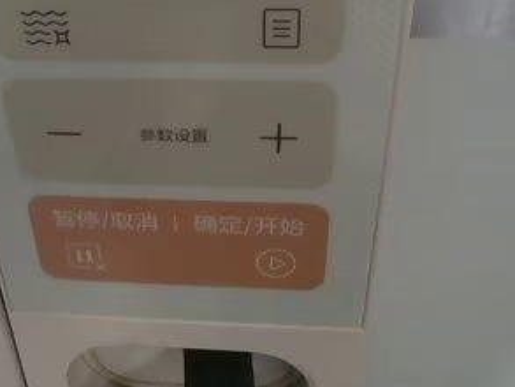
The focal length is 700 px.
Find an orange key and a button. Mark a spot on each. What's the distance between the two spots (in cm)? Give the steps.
Orange key: pixel (178, 245), depth ≈ 13.8 cm
Button: pixel (87, 259), depth ≈ 14.3 cm
Difference in the image plane ≈ 1.9 cm
Depth difference = 14.3 − 13.8 = 0.5 cm
Straight-line distance = √(difference in the image plane² + depth difference²) = √(1.9² + 0.5²) = 2.0 cm
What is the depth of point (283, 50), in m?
0.112
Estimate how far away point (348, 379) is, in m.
0.161
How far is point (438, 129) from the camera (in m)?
0.316
